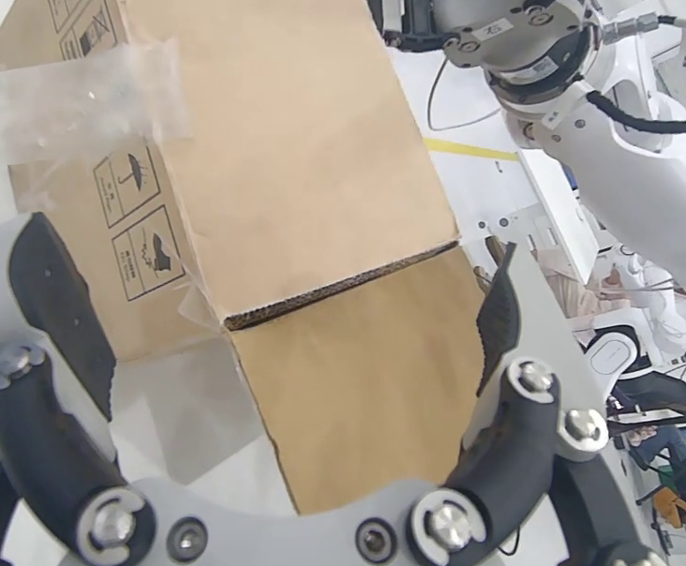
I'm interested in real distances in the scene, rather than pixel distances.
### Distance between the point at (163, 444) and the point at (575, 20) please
about 36.7 centimetres

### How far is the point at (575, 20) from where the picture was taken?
about 22.2 centimetres

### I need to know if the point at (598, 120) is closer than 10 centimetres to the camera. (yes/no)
no

